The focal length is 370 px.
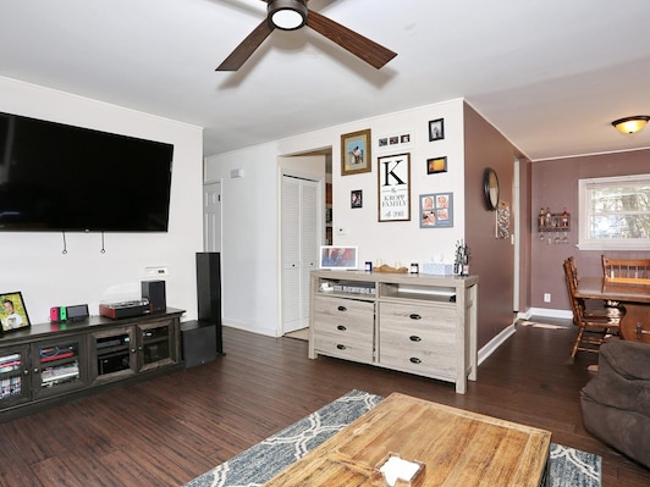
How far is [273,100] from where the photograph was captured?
3.39m

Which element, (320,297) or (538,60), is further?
(320,297)

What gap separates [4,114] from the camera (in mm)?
2719

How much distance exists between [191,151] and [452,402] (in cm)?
354

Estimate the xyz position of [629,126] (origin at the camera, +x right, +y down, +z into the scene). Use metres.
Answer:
(3.12, -1.20, 3.86)

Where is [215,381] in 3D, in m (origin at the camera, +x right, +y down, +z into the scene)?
(-0.96, 1.21, 3.28)

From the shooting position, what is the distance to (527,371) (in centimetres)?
350

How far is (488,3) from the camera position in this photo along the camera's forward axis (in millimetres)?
2026

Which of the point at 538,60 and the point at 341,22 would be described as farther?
the point at 538,60

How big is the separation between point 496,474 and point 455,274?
2194 millimetres

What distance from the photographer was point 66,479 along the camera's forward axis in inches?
75.8

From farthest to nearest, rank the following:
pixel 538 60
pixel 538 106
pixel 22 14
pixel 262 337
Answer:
pixel 262 337 → pixel 538 106 → pixel 538 60 → pixel 22 14

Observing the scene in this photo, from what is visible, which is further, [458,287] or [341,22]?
[458,287]

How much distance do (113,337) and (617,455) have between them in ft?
11.8

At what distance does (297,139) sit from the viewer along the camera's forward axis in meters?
4.59

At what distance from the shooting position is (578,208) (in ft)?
18.9

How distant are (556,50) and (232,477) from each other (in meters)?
3.30

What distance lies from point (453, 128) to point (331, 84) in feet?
3.99

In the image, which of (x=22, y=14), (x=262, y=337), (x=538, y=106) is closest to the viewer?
(x=22, y=14)

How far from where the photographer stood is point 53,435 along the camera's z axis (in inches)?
93.2

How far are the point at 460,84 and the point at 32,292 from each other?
386 centimetres

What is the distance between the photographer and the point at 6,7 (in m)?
2.03

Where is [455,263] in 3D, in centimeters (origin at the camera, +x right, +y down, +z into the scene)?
(117, 18, 338)
